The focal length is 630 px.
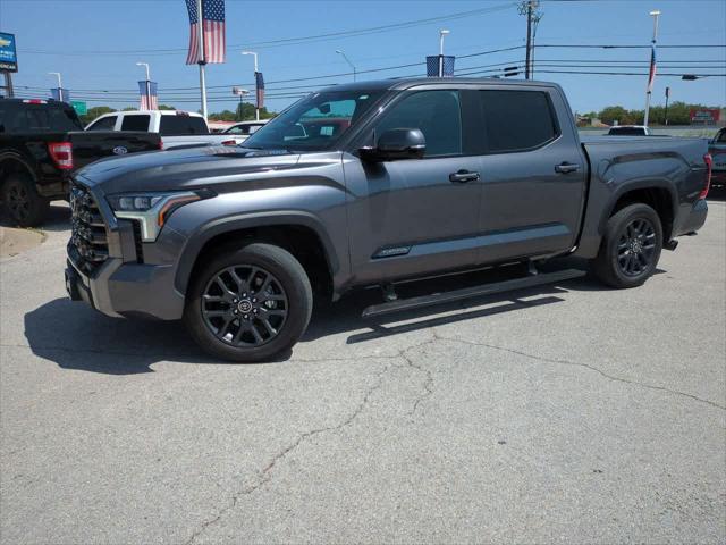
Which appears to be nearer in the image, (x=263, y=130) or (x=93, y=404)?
(x=93, y=404)

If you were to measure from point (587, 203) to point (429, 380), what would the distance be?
2737 mm

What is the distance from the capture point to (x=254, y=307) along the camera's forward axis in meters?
4.39

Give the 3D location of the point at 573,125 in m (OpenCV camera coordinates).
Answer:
(1.98, -1.38, 5.96)

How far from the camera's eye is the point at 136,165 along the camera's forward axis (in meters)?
4.27

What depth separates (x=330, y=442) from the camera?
3406 millimetres

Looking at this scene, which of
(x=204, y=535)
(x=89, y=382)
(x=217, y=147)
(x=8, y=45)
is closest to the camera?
(x=204, y=535)

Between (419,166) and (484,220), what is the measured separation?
81 cm

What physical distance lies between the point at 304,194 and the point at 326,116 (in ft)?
3.52

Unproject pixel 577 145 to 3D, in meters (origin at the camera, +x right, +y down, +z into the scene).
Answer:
(1.99, -1.17, 5.86)

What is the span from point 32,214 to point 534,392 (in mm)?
8968

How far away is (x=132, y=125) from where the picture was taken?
49.0ft

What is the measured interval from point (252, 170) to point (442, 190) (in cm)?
154

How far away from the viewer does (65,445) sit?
3.38 metres

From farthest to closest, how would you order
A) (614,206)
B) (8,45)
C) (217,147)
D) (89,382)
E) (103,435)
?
(8,45) > (614,206) > (217,147) > (89,382) > (103,435)

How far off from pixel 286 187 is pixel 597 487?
2662mm

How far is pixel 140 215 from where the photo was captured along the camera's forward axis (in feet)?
13.1

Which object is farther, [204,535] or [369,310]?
[369,310]

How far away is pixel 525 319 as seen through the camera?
5.52 m

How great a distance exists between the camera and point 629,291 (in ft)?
21.3

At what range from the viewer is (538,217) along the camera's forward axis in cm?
560

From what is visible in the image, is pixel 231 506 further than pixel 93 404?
No

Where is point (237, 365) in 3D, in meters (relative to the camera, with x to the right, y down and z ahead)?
(-0.88, 0.65, 4.45)
